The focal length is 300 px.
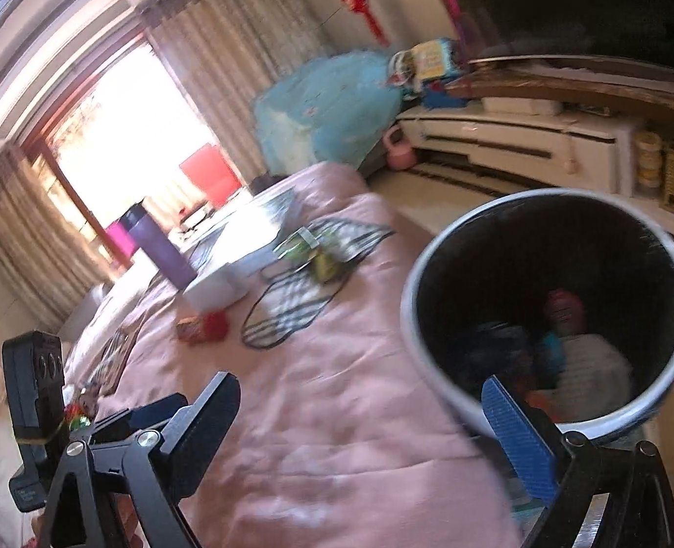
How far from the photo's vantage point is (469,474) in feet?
0.383

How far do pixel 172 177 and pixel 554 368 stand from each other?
11.971ft

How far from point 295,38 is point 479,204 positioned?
197.1cm

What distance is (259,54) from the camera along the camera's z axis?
1792 mm

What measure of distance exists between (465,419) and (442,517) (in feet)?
0.175

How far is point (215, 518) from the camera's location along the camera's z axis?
154 millimetres

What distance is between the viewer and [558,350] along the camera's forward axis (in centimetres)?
19.4

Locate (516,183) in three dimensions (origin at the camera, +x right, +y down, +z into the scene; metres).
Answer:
(0.693, -0.364, 0.992)

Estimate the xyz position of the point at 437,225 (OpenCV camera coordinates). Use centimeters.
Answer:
(37.7, -18.3, 108.0)

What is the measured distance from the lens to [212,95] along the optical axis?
5.961 ft

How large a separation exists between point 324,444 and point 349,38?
7.579 feet

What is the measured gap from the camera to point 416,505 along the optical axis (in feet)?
0.370

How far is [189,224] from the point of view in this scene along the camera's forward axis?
327.6 centimetres

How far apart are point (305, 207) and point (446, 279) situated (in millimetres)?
305

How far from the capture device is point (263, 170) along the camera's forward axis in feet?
7.264

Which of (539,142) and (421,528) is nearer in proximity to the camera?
(421,528)

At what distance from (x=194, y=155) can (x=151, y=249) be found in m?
3.047

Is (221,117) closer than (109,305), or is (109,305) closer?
(109,305)

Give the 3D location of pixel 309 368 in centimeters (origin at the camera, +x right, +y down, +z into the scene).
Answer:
(-2.2, 7.3, 22.7)

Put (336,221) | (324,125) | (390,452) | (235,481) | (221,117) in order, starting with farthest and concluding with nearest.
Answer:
(221,117)
(324,125)
(336,221)
(235,481)
(390,452)

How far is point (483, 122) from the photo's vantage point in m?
0.917

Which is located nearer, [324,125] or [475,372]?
[475,372]

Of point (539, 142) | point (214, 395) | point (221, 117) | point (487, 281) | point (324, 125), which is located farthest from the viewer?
point (221, 117)
